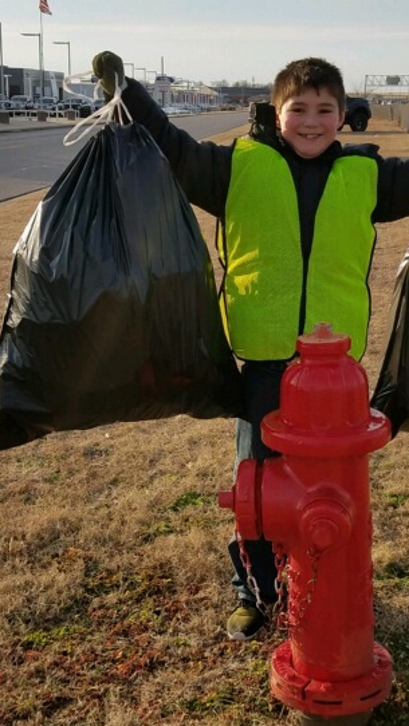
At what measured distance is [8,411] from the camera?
2.32 metres

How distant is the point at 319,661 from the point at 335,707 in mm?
102

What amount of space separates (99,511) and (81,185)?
139 cm

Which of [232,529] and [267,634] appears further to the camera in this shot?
[232,529]

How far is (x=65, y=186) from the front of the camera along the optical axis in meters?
2.29

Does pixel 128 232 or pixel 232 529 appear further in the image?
pixel 232 529

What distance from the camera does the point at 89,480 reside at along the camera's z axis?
3.60 m

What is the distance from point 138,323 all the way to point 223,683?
2.97ft

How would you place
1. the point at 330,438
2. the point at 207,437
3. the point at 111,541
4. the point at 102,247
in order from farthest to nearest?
the point at 207,437 → the point at 111,541 → the point at 102,247 → the point at 330,438

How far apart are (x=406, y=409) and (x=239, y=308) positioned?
508 millimetres

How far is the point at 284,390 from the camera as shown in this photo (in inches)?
74.9

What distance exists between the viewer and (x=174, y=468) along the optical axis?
3715 mm

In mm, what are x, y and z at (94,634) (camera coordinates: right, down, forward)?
(-291, 720, 2590)

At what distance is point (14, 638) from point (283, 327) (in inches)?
43.4

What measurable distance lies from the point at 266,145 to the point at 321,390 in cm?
72

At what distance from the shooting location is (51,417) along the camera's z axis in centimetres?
233

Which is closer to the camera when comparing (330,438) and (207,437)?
(330,438)

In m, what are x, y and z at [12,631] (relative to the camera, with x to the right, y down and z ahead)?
(-0.51, 0.72, 2.62)

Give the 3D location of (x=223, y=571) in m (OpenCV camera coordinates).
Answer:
(0.06, 0.62, 2.89)

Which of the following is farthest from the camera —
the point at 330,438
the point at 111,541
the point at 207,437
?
the point at 207,437

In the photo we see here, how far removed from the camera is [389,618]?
8.62ft

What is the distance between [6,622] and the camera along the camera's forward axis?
2644 mm

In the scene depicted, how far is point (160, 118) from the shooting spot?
2.32 meters
